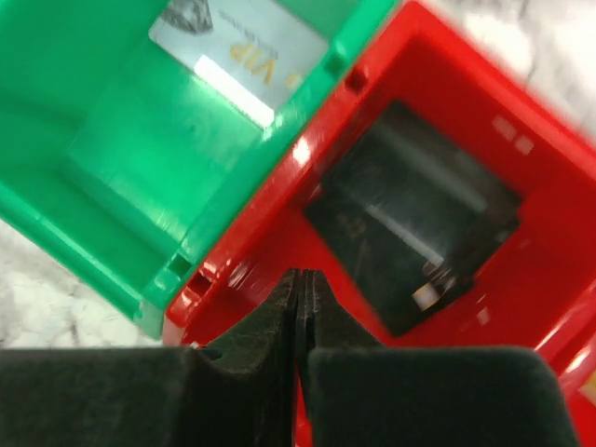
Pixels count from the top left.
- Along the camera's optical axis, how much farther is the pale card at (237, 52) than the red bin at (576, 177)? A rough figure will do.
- Around 0.07 meters deeper.
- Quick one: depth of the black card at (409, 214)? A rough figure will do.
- Depth: 0.20 meters.
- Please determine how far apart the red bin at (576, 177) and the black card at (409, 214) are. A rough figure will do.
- It's about 0.08 meters.
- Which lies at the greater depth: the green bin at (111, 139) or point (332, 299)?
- Looks like the green bin at (111, 139).
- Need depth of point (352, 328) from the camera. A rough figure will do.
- 0.09 meters.
